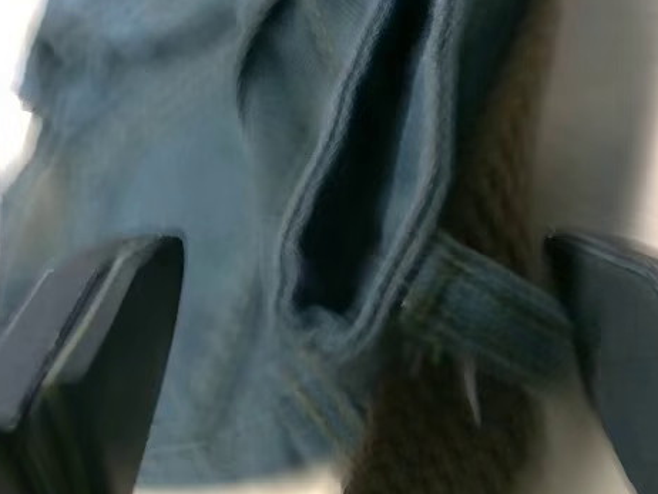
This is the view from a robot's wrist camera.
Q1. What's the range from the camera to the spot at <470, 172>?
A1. The camera sees the spot at <470, 172> at a depth of 8.2 centimeters.

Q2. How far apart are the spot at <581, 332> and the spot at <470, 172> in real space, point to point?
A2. Between the spot at <581, 332> and the spot at <470, 172>, the distance is 2.7 centimeters.

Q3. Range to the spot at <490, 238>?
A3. The z-distance from the camera to the spot at <490, 238> is 8.0 centimeters.

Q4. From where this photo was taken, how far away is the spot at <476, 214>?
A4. The spot at <476, 214> is at a depth of 8.0 centimeters.

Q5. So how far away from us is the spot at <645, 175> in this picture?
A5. Looking through the camera, the spot at <645, 175> is about 9.7 centimeters away.

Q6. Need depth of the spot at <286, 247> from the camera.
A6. Measured from the camera, the spot at <286, 247> is 8.6 centimeters away.

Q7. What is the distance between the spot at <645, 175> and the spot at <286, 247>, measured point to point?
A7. The direct distance between the spot at <645, 175> and the spot at <286, 247> works out to 6.4 centimeters.

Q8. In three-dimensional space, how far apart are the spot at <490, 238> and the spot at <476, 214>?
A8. The direct distance between the spot at <490, 238> and the spot at <476, 214> works out to 0.4 centimeters.

